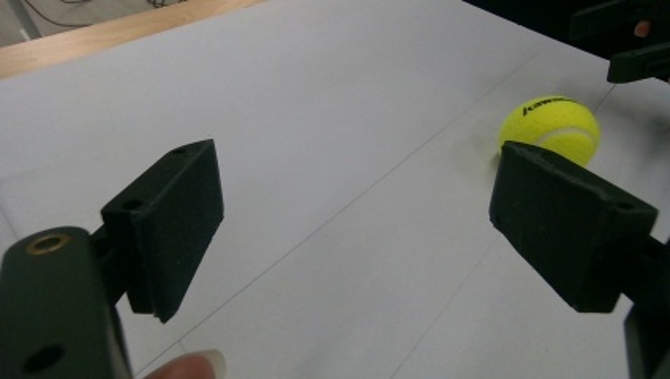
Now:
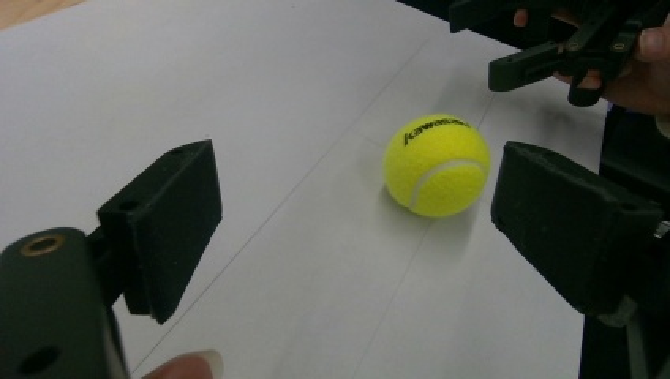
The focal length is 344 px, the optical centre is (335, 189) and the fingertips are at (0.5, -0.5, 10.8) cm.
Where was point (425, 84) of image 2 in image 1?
[534, 87]
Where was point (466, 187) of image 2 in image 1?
[576, 152]
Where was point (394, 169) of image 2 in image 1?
[512, 134]
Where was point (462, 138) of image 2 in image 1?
[577, 111]
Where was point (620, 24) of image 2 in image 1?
out of view
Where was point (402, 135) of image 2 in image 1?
[521, 109]
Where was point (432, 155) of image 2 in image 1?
[549, 122]
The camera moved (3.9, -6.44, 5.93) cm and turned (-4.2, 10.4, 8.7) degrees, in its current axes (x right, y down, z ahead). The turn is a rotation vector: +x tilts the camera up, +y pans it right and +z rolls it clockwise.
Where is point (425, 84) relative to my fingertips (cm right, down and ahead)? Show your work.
Same point in image 1: (534, 87)
Lens distortion: small
With the camera's turn undone = (534, 87) rotated by (4.2, -10.4, -8.7) degrees = (444, 45)
Shift in y = 45 − 84 = -39 px
Pixels from centre = 45 − 189 = -144 px
Depth = (focal length × move down − pixels from centre × move ahead) ÷ shift = (344 × (-6.44) − (-144) × 5.93) ÷ (-39) = (-2215.36 − (-853.92)) ÷ (-39) = -1361.44 ÷ (-39) = 34.9 cm
Right of the camera = (x − centre x) × depth ÷ focal length = (425 − 335) × 34.9 ÷ 344 = 9.1 cm
Down from the camera = (y − centre y) × depth ÷ focal length = (84 − 189) × 34.9 ÷ 344 = -10.7 cm
Offset = (right, down, depth) − fingertips = (9.1, -10.7, 34.9) − (0.5, -0.5, 10.8) = (8.6, -10.2, 24.1) cm
Between the fingers? no
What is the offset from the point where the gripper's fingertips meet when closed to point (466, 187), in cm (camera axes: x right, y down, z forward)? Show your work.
Same point in image 1: (576, 152)
Lens distortion: small
With the camera's turn undone = (576, 152) rotated by (4.2, -10.4, -8.7) degrees = (486, 103)
Shift in y = 103 − 187 = -84 px
Pixels from centre = 103 − 189 = -86 px
Depth = (focal length × move down − pixels from centre × move ahead) ÷ shift = (344 × (-6.44) − (-86) × 5.93) ÷ (-84) = (-2215.36 − (-509.98)) ÷ (-84) = -1705.38 ÷ (-84) = 20.3 cm
Right of the camera = (x − centre x) × depth ÷ focal length = (466 − 335) × 20.3 ÷ 344 = 7.7 cm
Down from the camera = (y − centre y) × depth ÷ focal length = (187 − 189) × 20.3 ÷ 344 = -0.1 cm
Offset = (right, down, depth) − fingertips = (7.7, -0.1, 20.3) − (0.5, -0.5, 10.8) = (7.2, 0.4, 9.5) cm
Between the fingers? no
